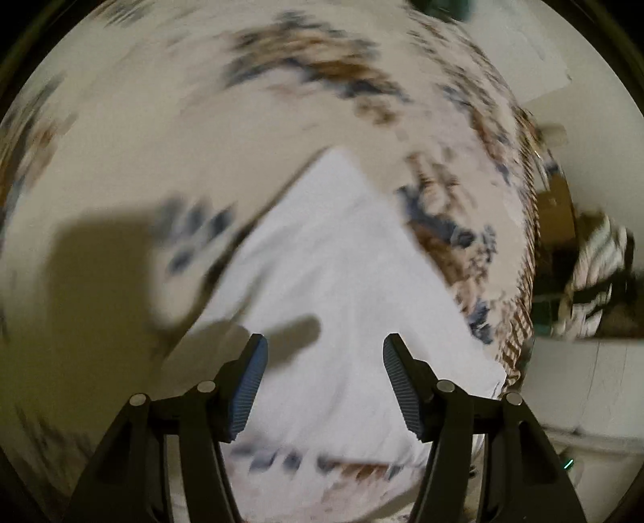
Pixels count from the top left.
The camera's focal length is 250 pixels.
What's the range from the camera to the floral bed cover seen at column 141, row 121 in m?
0.12
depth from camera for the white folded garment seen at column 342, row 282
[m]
0.19
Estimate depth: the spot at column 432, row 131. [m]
0.27
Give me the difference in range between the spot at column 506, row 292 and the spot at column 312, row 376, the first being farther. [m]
0.16
